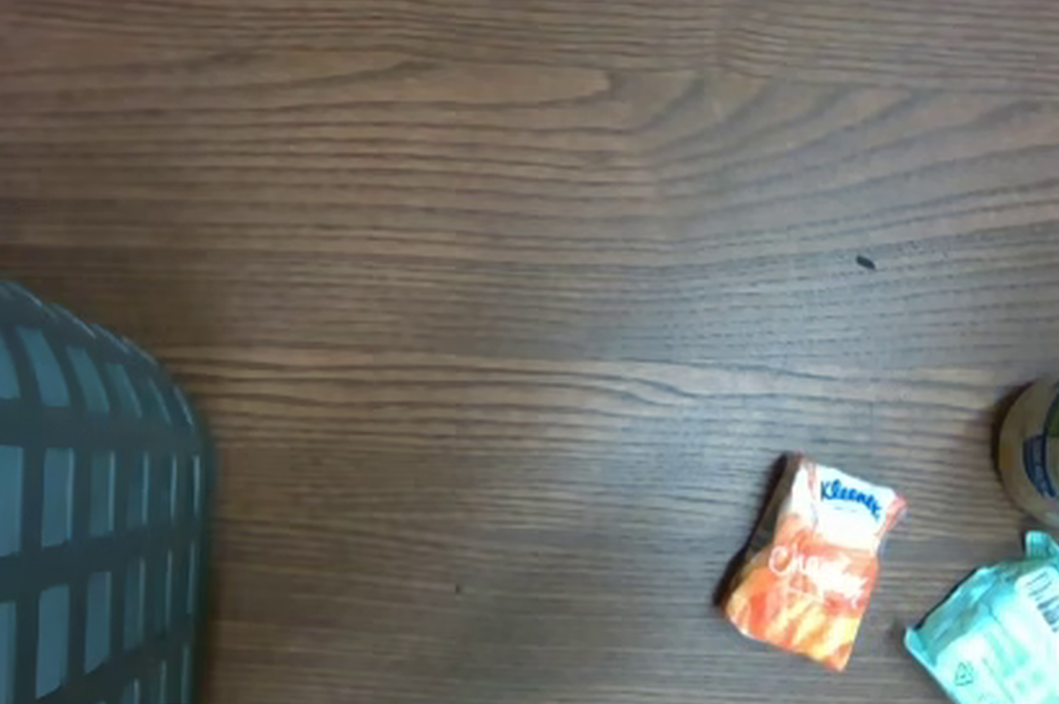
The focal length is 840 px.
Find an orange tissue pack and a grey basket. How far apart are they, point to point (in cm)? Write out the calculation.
Orange tissue pack: at (803, 586), depth ≈ 32.8 cm
Grey basket: at (3, 454), depth ≈ 19.4 cm
Gap across the image ≈ 22.0 cm
Depth gap = 32.8 − 19.4 = 13.4 cm
Distance = √(gap across the image² + depth gap²) = √(22.0² + 13.4²) = 25.8 cm
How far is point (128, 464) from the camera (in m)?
0.261
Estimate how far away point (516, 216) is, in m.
0.352
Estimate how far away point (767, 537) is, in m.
0.332
